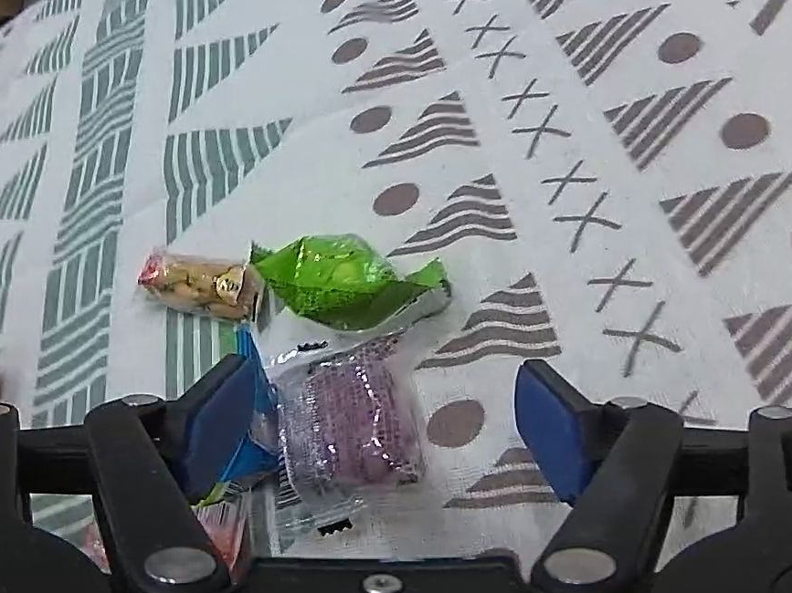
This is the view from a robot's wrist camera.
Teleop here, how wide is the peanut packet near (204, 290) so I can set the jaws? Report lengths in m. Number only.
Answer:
0.02
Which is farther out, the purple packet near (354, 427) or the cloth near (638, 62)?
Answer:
cloth
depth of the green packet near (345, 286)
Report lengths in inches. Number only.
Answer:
8
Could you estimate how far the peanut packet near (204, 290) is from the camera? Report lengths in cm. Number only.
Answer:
25
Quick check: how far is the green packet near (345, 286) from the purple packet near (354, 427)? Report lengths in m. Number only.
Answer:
0.04
